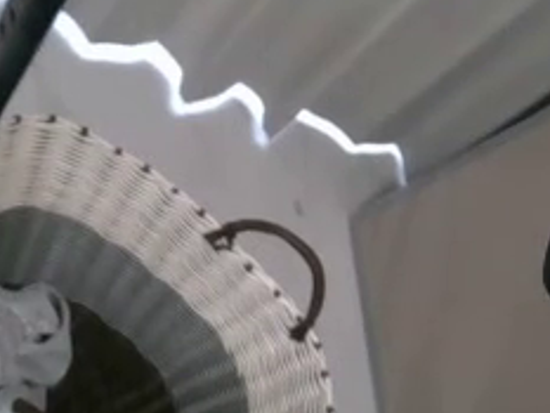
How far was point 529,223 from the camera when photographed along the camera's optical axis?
1.32 m

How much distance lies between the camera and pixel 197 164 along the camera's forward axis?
147.7cm

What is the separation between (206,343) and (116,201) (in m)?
0.22

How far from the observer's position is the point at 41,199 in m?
0.86

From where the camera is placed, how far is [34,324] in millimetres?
540

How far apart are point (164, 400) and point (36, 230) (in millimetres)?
301

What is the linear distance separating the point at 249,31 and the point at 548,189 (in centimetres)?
59.3

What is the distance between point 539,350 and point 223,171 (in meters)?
0.66

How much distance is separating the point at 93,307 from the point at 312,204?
737 mm

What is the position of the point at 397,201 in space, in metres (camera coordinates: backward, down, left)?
(-1.622, -0.010, -0.250)

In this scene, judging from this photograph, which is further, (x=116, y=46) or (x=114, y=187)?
(x=116, y=46)

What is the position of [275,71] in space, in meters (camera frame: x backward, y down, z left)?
(-1.531, -0.267, 0.005)

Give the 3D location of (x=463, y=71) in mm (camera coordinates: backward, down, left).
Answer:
(-1572, -269, -371)

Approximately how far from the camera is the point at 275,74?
1.54 meters

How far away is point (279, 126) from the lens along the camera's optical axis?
1647mm

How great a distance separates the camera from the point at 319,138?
1.74 meters

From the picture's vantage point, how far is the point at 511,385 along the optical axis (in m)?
1.25

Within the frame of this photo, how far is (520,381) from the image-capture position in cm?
124.2

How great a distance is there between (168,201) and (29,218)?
0.18m
